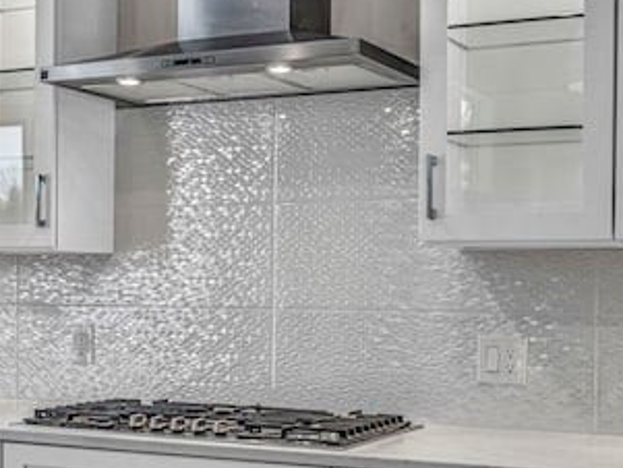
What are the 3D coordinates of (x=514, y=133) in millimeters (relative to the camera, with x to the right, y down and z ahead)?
(446, -220, 2755)

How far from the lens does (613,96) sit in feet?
8.69

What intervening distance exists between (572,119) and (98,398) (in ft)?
5.37

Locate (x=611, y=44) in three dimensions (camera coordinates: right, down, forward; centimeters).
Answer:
(63, -40, 266)

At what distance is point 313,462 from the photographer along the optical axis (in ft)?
8.46

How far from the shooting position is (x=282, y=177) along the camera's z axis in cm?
334

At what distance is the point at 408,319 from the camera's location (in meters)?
3.17

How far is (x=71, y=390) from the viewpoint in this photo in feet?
11.8

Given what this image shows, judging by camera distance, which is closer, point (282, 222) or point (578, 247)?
point (578, 247)

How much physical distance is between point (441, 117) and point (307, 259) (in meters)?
0.66

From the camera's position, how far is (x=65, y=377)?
362 centimetres

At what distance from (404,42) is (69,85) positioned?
882 millimetres

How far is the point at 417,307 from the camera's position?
3.16 metres

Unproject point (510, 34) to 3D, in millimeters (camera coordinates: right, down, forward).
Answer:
(439, -441, 2780)

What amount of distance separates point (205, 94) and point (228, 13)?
314 mm

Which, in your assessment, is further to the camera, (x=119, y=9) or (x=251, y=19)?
(x=119, y=9)

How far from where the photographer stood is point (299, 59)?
2810mm

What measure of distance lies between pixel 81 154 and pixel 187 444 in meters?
1.02

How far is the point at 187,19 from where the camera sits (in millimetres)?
3145

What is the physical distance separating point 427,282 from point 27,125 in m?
1.15
